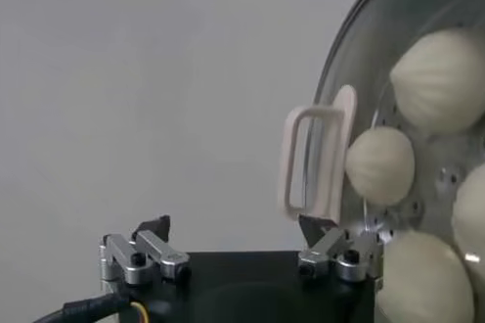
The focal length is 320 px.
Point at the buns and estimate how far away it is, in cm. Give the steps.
Position in the image: (447, 80)
Endpoints: (413, 44), (483, 113)
Apparent size = sqrt((483 - 413)**2 + (113 - 44)**2) = 98 px
Physical size ~ 6.9 cm
Distance = focal length * physical size / apparent size = 320 * 6.9 / 98 = 22.5 cm
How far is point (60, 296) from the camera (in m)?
0.624
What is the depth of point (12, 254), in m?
0.609
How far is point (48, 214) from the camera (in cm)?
60.3
